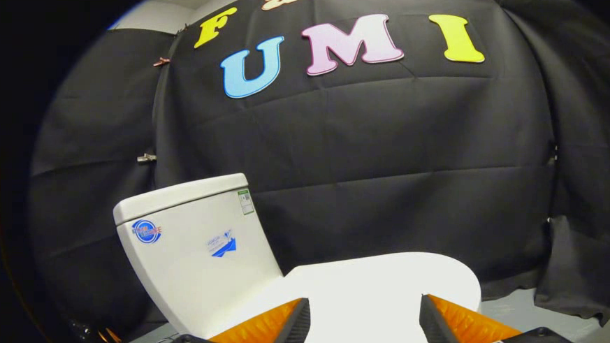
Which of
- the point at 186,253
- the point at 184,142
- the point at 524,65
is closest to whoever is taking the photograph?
the point at 186,253

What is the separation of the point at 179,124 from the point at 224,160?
391mm

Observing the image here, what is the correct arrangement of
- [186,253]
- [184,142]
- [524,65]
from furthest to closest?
[184,142] → [524,65] → [186,253]

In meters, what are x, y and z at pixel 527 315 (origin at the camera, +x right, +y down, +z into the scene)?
(0.709, 0.534, 0.323)

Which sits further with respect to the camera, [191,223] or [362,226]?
[362,226]

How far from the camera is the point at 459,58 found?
590 mm

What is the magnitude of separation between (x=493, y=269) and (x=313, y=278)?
720 mm

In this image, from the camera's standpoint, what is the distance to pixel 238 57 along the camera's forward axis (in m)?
0.88

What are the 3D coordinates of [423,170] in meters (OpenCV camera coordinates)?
(0.375, -0.014, 0.664)

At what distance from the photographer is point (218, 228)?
1.523 ft

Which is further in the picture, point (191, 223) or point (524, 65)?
point (524, 65)

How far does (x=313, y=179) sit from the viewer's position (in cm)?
79.0

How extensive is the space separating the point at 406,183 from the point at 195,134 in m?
0.91

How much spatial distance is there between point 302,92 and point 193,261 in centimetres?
68.3

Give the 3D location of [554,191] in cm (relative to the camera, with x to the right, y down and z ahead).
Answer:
(92.3, 3.2, 47.4)

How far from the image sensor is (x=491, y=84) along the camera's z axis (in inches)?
21.98

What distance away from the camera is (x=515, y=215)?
1.782 ft

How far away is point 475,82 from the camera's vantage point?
0.58 metres

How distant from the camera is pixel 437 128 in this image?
64.3 cm

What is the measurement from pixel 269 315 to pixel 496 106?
88.6 centimetres

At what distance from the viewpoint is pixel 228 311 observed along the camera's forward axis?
0.38 m

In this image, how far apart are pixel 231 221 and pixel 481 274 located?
0.88 m
